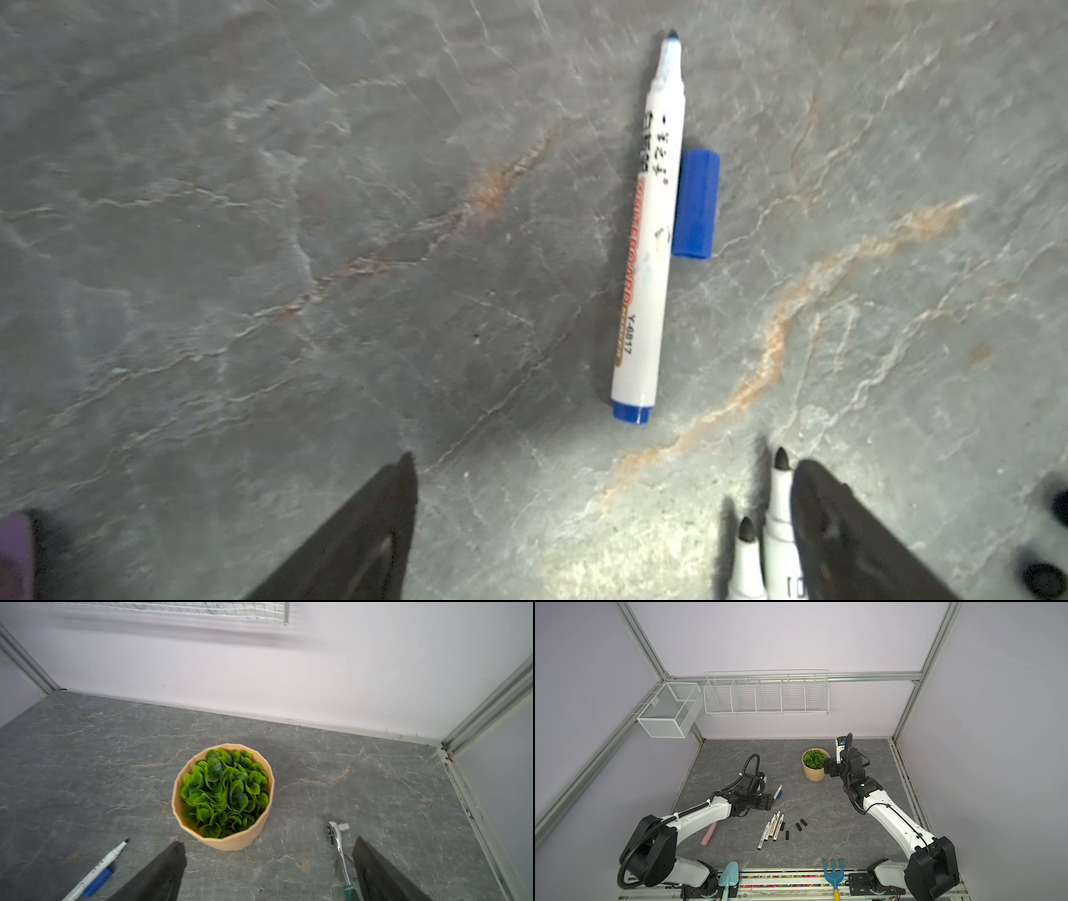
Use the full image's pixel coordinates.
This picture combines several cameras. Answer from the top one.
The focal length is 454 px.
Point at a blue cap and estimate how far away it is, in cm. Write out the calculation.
Pixel: (696, 205)
Edge pixels: (691, 257), (702, 148)
Size in the image = √((702 − 691)² + (257 − 148)²) = 110 px
Physical size ≈ 3.5 cm
Depth = focal length × physical size ÷ size in the image = 454 × 3.5 ÷ 110 = 14.4 cm
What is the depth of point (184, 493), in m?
0.14
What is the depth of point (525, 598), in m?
0.14
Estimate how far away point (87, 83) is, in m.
0.15
